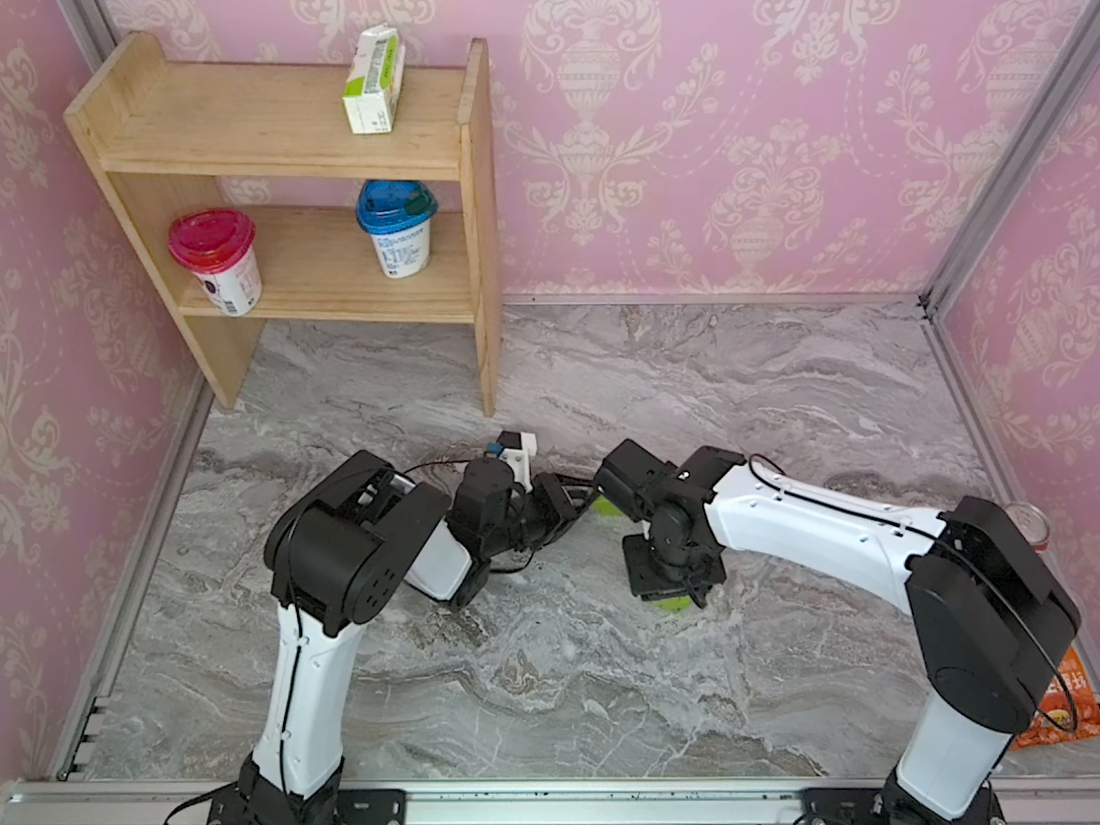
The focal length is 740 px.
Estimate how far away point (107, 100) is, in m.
0.775
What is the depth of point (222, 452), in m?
1.048
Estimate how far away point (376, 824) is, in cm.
75.5
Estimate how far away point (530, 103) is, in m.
0.990
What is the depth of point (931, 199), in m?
1.115
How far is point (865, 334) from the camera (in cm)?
118.8
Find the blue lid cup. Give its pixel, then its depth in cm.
(396, 213), 88.9 cm
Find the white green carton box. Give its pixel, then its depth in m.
(370, 90), 0.765 m
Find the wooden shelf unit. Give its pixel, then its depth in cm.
(246, 194), 110.6 cm
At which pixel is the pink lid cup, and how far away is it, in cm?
(217, 244), 84.2 cm
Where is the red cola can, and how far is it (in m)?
(1033, 526), 0.845 m
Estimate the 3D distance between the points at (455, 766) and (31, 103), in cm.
84.7
